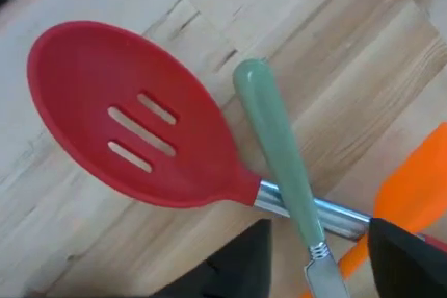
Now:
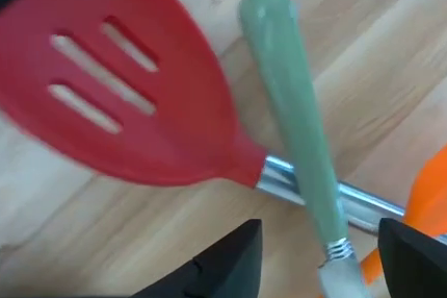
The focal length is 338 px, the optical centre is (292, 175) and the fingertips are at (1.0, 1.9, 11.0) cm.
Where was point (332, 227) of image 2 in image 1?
[312, 233]
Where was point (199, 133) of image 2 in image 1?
[208, 168]
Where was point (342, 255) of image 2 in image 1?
[321, 256]
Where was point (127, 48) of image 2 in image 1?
[155, 109]
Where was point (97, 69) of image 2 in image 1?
[136, 127]
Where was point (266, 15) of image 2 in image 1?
[253, 80]
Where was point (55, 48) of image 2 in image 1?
[110, 117]
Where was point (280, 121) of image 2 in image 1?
[266, 155]
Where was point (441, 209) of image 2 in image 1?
[402, 216]
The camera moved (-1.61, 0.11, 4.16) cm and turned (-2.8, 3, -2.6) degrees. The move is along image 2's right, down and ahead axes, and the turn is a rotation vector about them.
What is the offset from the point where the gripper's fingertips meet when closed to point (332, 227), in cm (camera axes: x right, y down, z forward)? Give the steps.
Match in image 1: (312, 233)
Lens distortion: small
With the camera's turn undone = (312, 233) rotated by (2.8, -3, 2.6) degrees = (292, 216)
Shift in x = 292 − 332 = -40 px
Pixels from centre = 292 − 292 = 0 px
Depth = (focal length × move right − pixels from centre × move ahead) / shift = (338 × (-1.61) − 0 × 4.16) / (-40) = (-544.18 − 0) / (-40) = -544.18 / (-40) = 13.6 cm
Right of the camera = (x − centre x) × depth / focal length = (332 − 292) × 13.6 / 338 = 1.6 cm
Down from the camera = (y − centre y) × depth / focal length = (227 − 175) × 13.6 / 338 = 2.1 cm
Offset = (right, down, depth) − fingertips = (1.6, 2.1, 13.6) − (1.0, 1.9, 11.0) = (0.6, 0.2, 2.6) cm
Is that point where the fingertips would close? no
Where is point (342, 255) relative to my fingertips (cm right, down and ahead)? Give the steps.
Match in image 1: (321, 256)
Lens distortion: small
With the camera's turn undone = (321, 256) rotated by (2.8, -3, 2.6) degrees = (300, 239)
Shift in x = 300 − 342 = -42 px
Pixels from centre = 300 − 292 = 8 px
Depth = (focal length × move right − pixels from centre × move ahead) / shift = (338 × (-1.61) − 8 × 4.16) / (-42) = (-544.18 − 33.28) / (-42) = -577.46 / (-42) = 13.7 cm
Right of the camera = (x − centre x) × depth / focal length = (342 − 292) × 13.7 / 338 = 2.0 cm
Down from the camera = (y − centre y) × depth / focal length = (255 − 175) × 13.7 / 338 = 3.2 cm
Offset = (right, down, depth) − fingertips = (2.0, 3.2, 13.7) − (1.0, 1.9, 11.0) = (1.0, 1.3, 2.7) cm
Is that point where the fingertips would close? no
